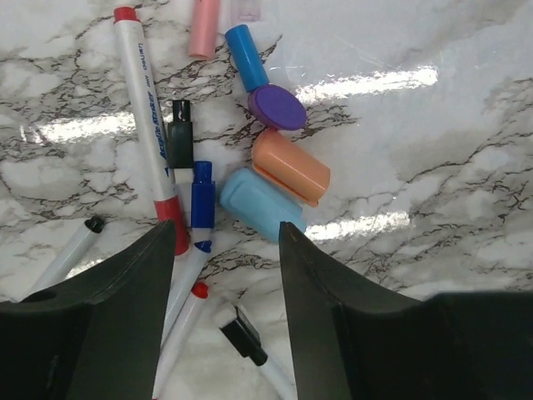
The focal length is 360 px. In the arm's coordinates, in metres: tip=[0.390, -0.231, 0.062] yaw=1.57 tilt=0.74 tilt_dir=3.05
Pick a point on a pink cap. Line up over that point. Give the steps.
Pink cap: pixel (204, 23)
Where the gripper would land: (225, 213)
Error right in the image ~ -0.008 m
Error up in the image ~ 0.090 m
Image right, in the arm's axes = (cos(yaw), sin(yaw)) = (cos(1.57), sin(1.57)) = (0.001, 1.000)
Image up, in the arm's axes = (-sin(yaw), cos(yaw)) = (-1.000, 0.001)
Move = error right * image right + error up * image up = -0.008 * (0.001, 1.000) + 0.090 * (-1.000, 0.001) = (-0.090, -0.008) m
New position = tip + move = (0.390, -0.231) + (-0.090, -0.008) = (0.300, -0.239) m
Length of the move = sqrt((-0.090)**2 + (-0.008)**2) = 0.090 m
Lined up to begin with (within 0.02 m)? 0.090 >= 0.02, so no
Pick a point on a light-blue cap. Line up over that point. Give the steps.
Light-blue cap: pixel (261, 203)
Where the gripper would land: (225, 213)
Error right in the image ~ 0.018 m
Error up in the image ~ 0.005 m
Image right, in the arm's axes = (cos(yaw), sin(yaw)) = (cos(1.57), sin(1.57)) = (0.001, 1.000)
Image up, in the arm's axes = (-sin(yaw), cos(yaw)) = (-1.000, 0.001)
Move = error right * image right + error up * image up = 0.018 * (0.001, 1.000) + 0.005 * (-1.000, 0.001) = (-0.005, 0.018) m
New position = tip + move = (0.390, -0.231) + (-0.005, 0.018) = (0.385, -0.213) m
Length of the move = sqrt((-0.005)**2 + 0.018**2) = 0.019 m
Lined up to begin with (within 0.02 m)? 0.019 < 0.02, so yes
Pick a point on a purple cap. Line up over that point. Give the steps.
Purple cap: pixel (278, 107)
Where the gripper would land: (225, 213)
Error right in the image ~ 0.023 m
Error up in the image ~ 0.050 m
Image right, in the arm's axes = (cos(yaw), sin(yaw)) = (cos(1.57), sin(1.57)) = (0.001, 1.000)
Image up, in the arm's axes = (-sin(yaw), cos(yaw)) = (-1.000, 0.001)
Move = error right * image right + error up * image up = 0.023 * (0.001, 1.000) + 0.050 * (-1.000, 0.001) = (-0.050, 0.023) m
New position = tip + move = (0.390, -0.231) + (-0.050, 0.023) = (0.340, -0.208) m
Length of the move = sqrt((-0.050)**2 + 0.023**2) = 0.055 m
Lined up to begin with (within 0.02 m)? 0.055 >= 0.02, so no
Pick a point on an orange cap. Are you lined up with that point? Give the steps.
Orange cap: pixel (301, 174)
Where the gripper would land: (225, 213)
Error right in the image ~ 0.036 m
Error up in the image ~ 0.020 m
Image right, in the arm's axes = (cos(yaw), sin(yaw)) = (cos(1.57), sin(1.57)) = (0.001, 1.000)
Image up, in the arm's axes = (-sin(yaw), cos(yaw)) = (-1.000, 0.001)
Move = error right * image right + error up * image up = 0.036 * (0.001, 1.000) + 0.020 * (-1.000, 0.001) = (-0.020, 0.036) m
New position = tip + move = (0.390, -0.231) + (-0.020, 0.036) = (0.370, -0.195) m
Length of the move = sqrt((-0.020)**2 + 0.036**2) = 0.041 m
Lined up (within 0.02 m)? 0.041 >= 0.02, so no
